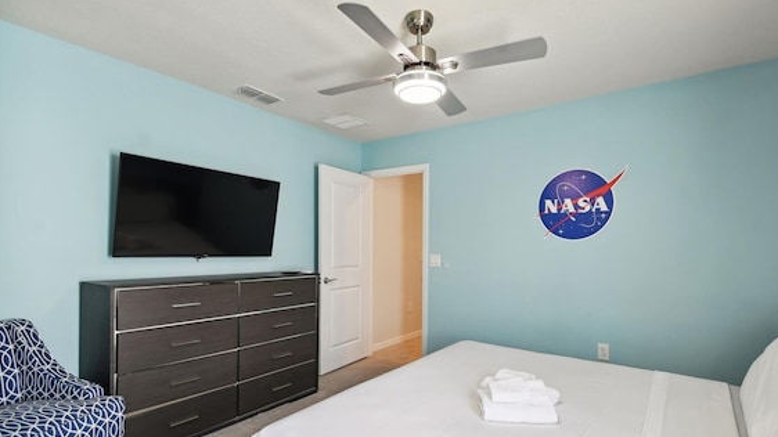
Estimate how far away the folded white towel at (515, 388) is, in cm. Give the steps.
Opposite edges: (480, 387), (557, 390)
True size ≈ 34.8 cm
Size in pixels = √((557 − 480)² + (390 − 387)²) = 77 px
Focal length ≈ 380 px
Distance = focal length × true size / size in pixels = 380 × 34.8 / 77 = 171.7 cm
